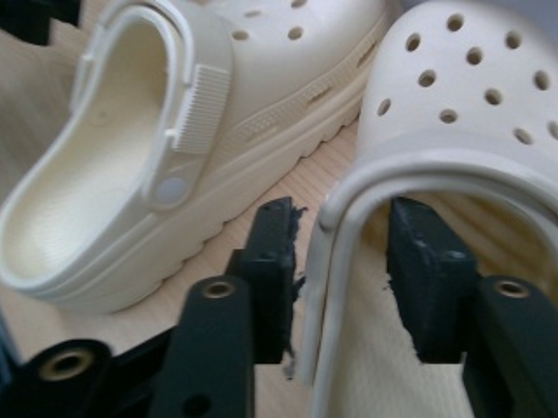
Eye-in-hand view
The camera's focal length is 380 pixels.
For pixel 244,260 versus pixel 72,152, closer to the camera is pixel 244,260.
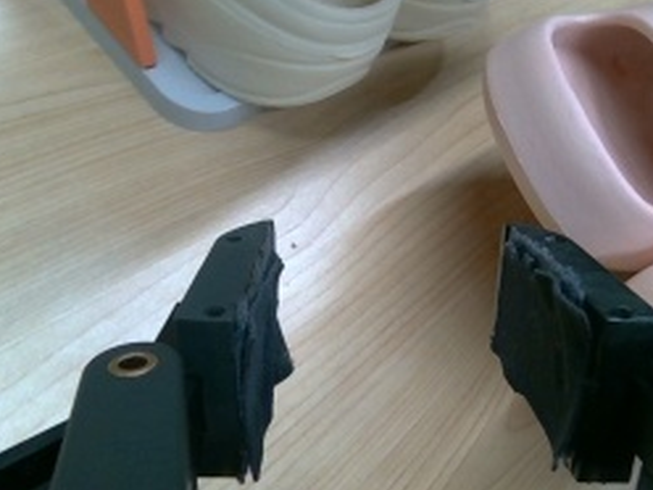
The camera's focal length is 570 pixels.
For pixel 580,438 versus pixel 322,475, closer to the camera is pixel 580,438.
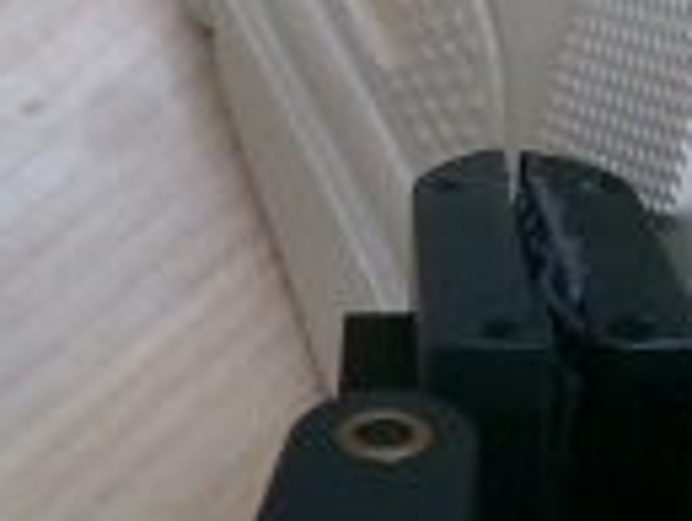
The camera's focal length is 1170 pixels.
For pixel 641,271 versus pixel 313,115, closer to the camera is pixel 641,271.
